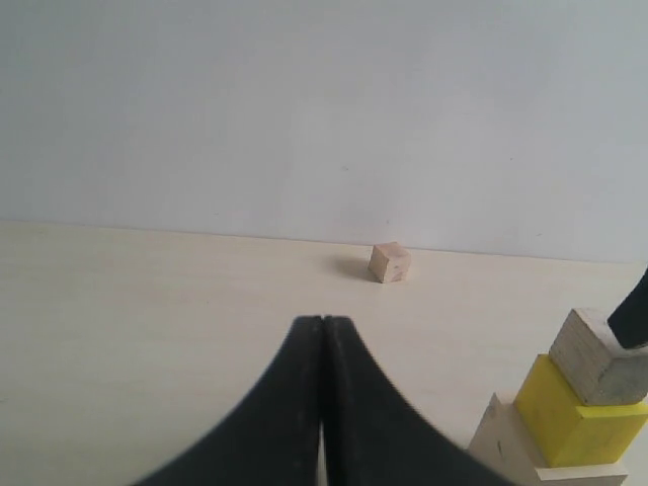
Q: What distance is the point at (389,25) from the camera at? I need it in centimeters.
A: 60
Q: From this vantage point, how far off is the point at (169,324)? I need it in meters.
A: 0.56
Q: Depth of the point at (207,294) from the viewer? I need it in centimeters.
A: 61
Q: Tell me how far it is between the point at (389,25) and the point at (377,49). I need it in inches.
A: 1
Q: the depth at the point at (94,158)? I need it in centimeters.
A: 65
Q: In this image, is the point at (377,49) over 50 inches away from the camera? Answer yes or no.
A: no
